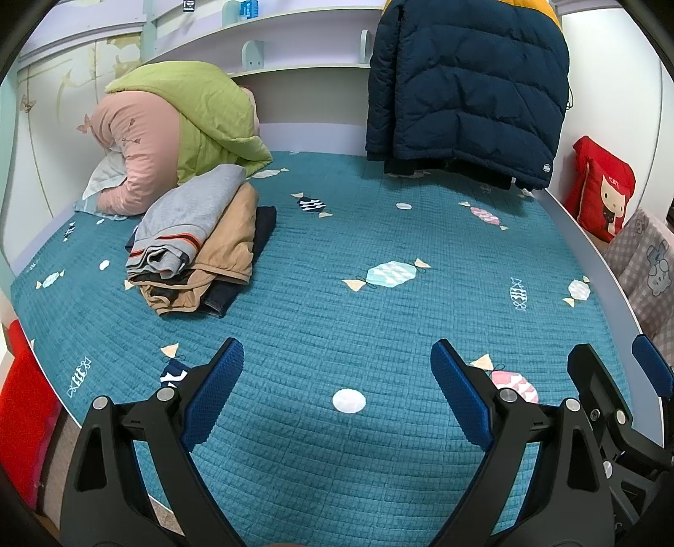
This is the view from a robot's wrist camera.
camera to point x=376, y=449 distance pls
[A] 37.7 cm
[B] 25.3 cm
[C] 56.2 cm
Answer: B
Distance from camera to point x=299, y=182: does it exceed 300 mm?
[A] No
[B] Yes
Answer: B
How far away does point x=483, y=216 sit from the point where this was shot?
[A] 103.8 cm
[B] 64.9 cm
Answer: B
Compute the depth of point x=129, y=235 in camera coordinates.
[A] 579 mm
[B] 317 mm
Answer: A
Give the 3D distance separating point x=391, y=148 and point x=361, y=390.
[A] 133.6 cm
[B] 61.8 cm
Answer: B
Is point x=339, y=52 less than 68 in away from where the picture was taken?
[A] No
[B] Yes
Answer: B
